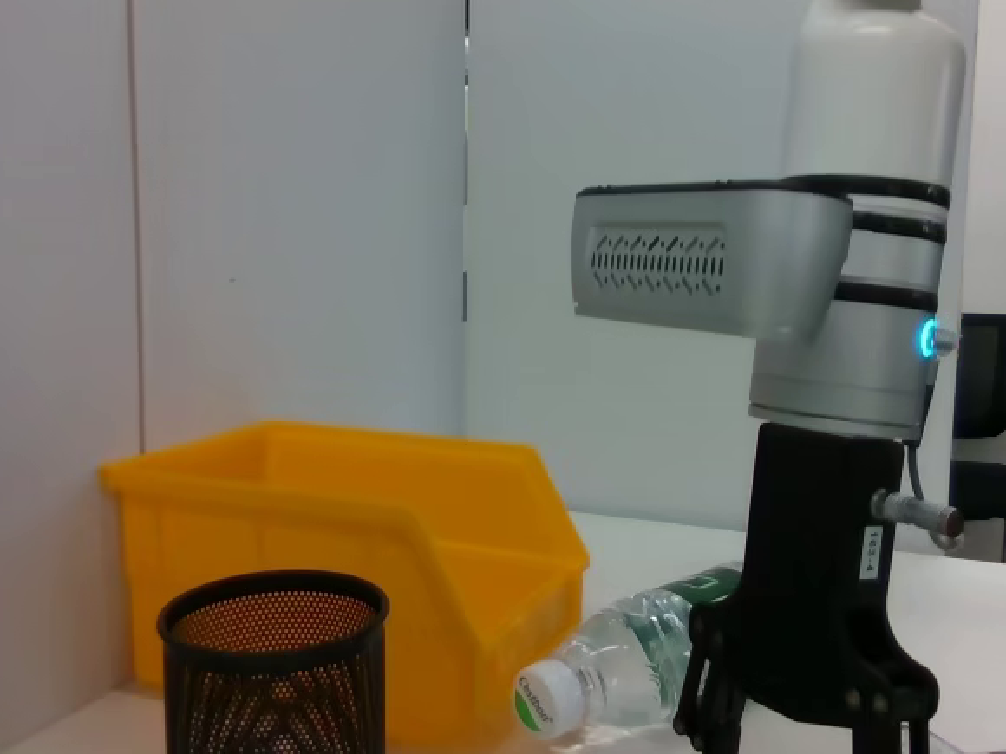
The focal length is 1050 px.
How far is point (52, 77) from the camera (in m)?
0.495
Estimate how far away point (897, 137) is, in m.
0.328
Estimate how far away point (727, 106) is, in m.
0.833
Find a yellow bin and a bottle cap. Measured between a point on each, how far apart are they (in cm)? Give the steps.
Yellow bin: pixel (457, 524), depth ≈ 60.2 cm
Bottle cap: pixel (548, 701), depth ≈ 46.8 cm
Offset in the image plane ≈ 7.2 cm
Depth offset = 60.2 − 46.8 = 13.4 cm
Distance = √(offset in the image plane² + depth offset²) = √(7.2² + 13.4²) = 15.2 cm
